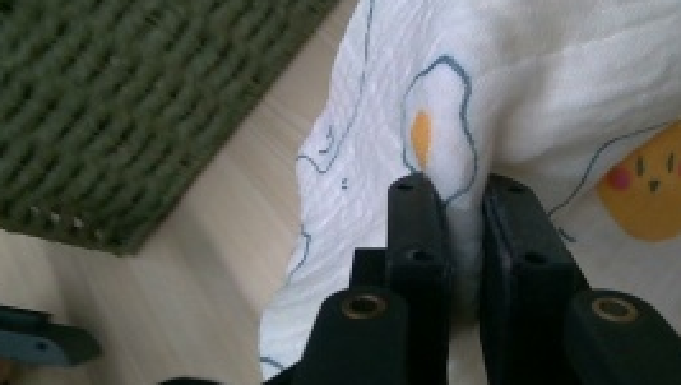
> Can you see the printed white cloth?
yes
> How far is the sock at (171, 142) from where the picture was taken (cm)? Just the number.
not in the image
